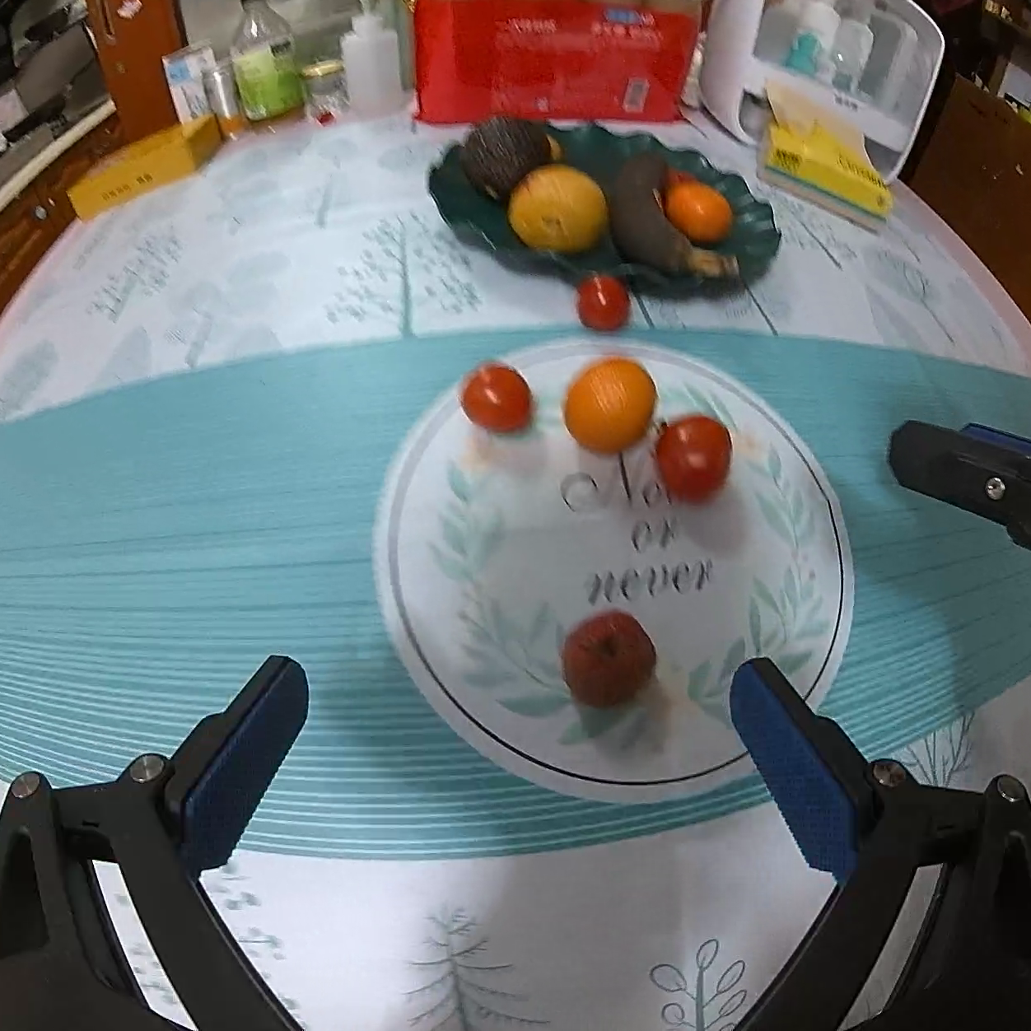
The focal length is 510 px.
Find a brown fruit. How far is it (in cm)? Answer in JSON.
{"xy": [608, 657], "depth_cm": 14.8}
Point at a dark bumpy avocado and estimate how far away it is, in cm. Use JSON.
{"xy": [504, 147], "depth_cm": 25.7}
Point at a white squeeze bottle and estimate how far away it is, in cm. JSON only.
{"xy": [366, 95], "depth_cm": 39.0}
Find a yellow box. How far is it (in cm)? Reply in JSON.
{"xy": [174, 151], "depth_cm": 33.9}
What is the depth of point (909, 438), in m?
0.104
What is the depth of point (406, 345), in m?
0.237
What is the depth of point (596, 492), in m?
0.202
